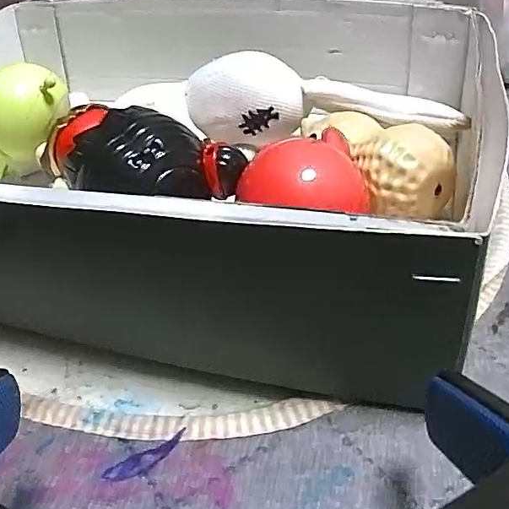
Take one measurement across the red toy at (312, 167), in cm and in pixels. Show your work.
Physical span: about 3.9 cm
Edges: (250, 162), (360, 172)
Span in the image = sqrt((360 - 250)^2 + (172 - 162)^2) = 110 px
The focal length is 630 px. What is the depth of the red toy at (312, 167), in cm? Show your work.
Distance = focal length * physical span / span in the image = 630 * 3.9 / 110 = 22.3 cm
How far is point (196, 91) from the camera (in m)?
0.286
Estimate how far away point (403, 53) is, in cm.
30.4
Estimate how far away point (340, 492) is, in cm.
16.9
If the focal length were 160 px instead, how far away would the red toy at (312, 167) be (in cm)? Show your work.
Distance = focal length * physical span / span in the image = 160 * 3.9 / 110 = 5.7 cm
